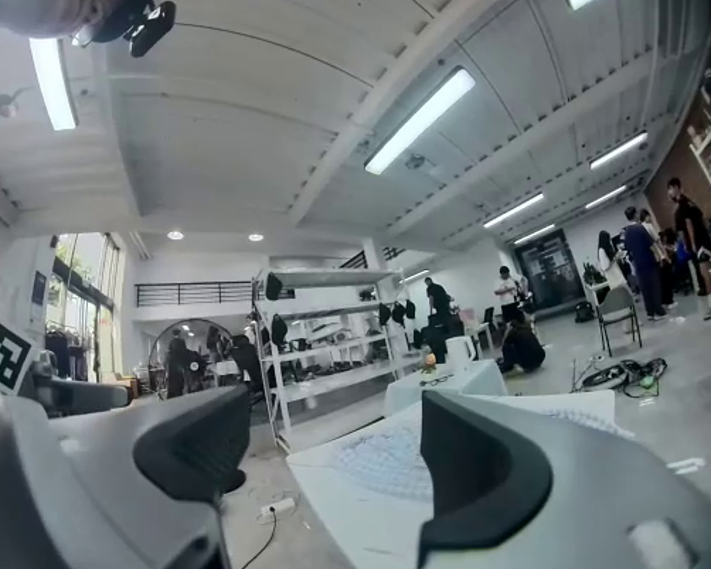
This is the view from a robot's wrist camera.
Would you say the shirt near (377,463) sits under 20 centimeters away from the camera? Return a boolean. false
Which is farther out, the point at (381,95) or the point at (346,283)? Answer in a sentence. As for the point at (381,95) and the point at (346,283), the farther away is the point at (346,283).
Is it the point at (279,210) or the point at (346,428) that's closer to the camera? Answer in a sentence. Between the point at (346,428) and the point at (279,210), the nearer to the camera turns out to be the point at (346,428).
Camera distance of the point at (337,143)? Answer in a sentence. The camera sees the point at (337,143) at a depth of 183 centimeters.
What's the straight distance from the shirt near (377,463) over to the point at (346,283)? Answer in a sentence. The shirt near (377,463) and the point at (346,283) sit about 270 centimeters from each other.
